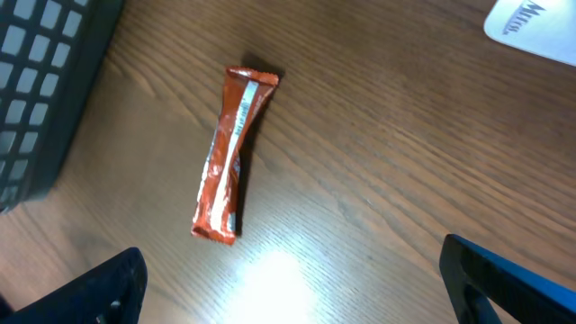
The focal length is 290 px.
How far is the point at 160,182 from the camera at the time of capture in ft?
1.101

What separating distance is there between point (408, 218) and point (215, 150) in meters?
0.184

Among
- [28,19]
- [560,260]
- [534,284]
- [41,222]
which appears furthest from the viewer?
[41,222]

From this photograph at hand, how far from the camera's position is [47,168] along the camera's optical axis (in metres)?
0.377

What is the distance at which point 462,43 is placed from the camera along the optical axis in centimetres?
23.4

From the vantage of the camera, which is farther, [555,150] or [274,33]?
[274,33]

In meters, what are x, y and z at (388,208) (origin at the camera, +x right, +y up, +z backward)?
(0.089, -0.041, -0.251)

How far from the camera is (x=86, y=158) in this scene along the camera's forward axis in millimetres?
378

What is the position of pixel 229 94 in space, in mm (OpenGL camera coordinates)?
(-53, 63, -277)

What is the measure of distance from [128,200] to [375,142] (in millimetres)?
293

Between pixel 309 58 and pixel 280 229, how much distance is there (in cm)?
16.7

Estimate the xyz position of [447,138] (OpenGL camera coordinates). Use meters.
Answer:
(0.132, 0.018, -0.237)

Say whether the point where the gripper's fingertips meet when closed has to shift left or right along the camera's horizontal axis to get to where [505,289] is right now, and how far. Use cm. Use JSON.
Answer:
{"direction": "right", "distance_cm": 5.2}

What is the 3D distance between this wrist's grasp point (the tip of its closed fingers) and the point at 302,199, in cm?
18.4

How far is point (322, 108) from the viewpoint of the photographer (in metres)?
0.272

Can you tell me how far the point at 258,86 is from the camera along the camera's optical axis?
0.275m

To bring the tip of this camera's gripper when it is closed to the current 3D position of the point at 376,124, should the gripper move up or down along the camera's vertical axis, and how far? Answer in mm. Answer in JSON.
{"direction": "up", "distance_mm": 67}

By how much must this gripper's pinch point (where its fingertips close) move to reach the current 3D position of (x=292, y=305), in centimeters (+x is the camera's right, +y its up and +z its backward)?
(0.7, -10.4, -18.5)

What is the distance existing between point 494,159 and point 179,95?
1.014 ft

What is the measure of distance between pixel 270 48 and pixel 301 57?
3.5 cm

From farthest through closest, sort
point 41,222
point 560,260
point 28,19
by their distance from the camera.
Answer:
point 41,222 > point 28,19 > point 560,260

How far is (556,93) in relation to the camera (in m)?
0.213

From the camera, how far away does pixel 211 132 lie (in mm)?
314

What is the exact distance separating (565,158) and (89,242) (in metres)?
0.497

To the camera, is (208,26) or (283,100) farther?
(208,26)

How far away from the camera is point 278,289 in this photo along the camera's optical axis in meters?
0.284

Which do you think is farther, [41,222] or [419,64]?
[41,222]
